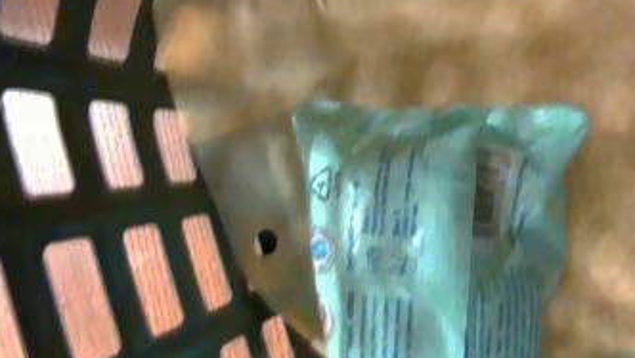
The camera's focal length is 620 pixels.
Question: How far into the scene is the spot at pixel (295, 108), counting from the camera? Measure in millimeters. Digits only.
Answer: 189

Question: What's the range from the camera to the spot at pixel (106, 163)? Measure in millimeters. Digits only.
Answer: 149

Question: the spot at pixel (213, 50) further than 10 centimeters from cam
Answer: Yes

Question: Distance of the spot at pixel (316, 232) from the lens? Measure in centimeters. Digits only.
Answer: 16.4

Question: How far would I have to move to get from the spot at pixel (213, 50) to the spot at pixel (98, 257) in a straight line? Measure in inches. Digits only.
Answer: 2.6

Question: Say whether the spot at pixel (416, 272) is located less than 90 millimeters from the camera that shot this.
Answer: No

